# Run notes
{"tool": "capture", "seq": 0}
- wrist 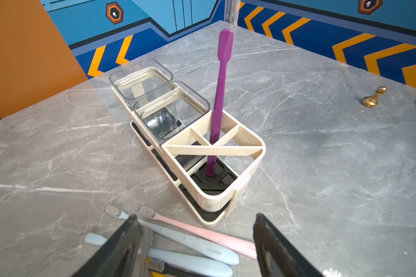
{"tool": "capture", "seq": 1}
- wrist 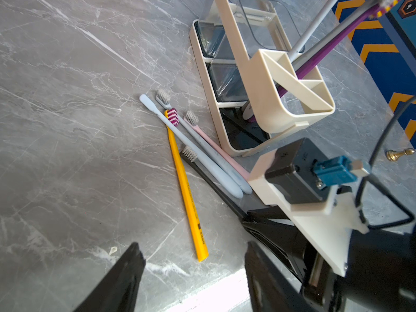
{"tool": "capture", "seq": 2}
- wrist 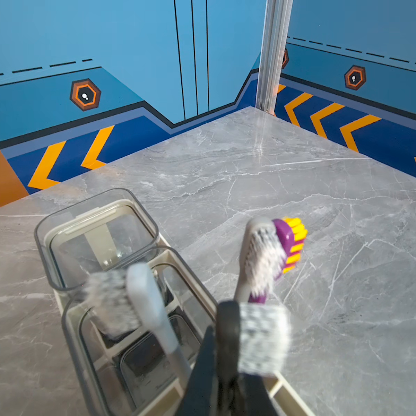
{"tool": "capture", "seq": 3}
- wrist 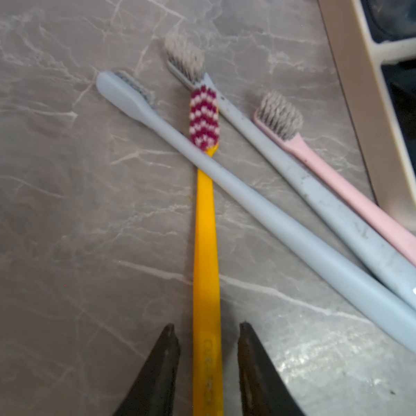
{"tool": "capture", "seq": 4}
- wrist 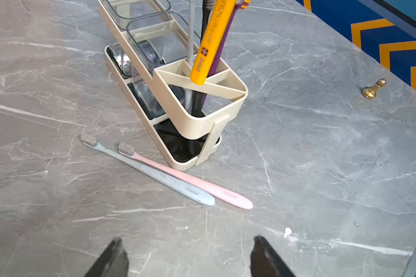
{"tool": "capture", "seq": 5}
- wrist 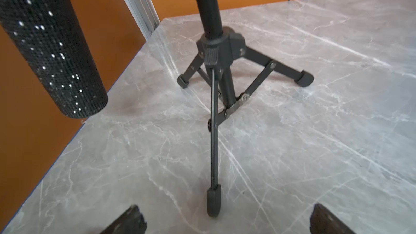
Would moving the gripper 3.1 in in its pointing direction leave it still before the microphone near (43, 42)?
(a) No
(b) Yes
(a)

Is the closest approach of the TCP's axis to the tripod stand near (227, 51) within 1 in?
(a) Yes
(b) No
(b)

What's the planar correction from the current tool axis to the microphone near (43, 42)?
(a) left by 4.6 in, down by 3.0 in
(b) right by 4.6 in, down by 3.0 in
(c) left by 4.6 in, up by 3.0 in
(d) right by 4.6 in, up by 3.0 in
(c)

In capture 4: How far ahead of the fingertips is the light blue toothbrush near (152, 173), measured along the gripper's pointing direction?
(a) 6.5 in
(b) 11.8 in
(a)

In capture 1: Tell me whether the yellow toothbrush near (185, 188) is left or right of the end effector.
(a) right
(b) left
(b)

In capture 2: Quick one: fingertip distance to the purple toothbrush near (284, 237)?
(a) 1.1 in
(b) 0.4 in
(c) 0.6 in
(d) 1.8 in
(d)

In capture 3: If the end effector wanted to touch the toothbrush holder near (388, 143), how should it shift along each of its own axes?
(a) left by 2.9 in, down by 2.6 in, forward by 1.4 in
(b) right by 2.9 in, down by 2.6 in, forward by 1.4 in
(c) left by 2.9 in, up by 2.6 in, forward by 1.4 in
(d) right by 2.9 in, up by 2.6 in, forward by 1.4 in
(d)

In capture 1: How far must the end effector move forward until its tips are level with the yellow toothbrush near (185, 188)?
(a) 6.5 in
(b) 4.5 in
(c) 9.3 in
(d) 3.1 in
(b)

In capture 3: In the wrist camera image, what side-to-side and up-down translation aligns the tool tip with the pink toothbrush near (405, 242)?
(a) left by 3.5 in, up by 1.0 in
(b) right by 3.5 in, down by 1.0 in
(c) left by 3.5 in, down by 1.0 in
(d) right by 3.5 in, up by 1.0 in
(d)

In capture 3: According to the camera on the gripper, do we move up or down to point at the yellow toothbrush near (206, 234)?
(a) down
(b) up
(b)

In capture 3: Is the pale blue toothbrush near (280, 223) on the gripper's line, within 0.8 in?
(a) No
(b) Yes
(a)

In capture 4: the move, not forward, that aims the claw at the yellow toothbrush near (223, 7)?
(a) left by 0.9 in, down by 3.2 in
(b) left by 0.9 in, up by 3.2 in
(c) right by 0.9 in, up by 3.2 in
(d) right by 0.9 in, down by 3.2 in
(c)

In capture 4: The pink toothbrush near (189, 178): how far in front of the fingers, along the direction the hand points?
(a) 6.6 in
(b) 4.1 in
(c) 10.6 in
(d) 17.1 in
(a)

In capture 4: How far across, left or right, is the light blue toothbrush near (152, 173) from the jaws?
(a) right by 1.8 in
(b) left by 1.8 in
(b)

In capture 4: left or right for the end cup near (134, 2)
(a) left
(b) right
(a)

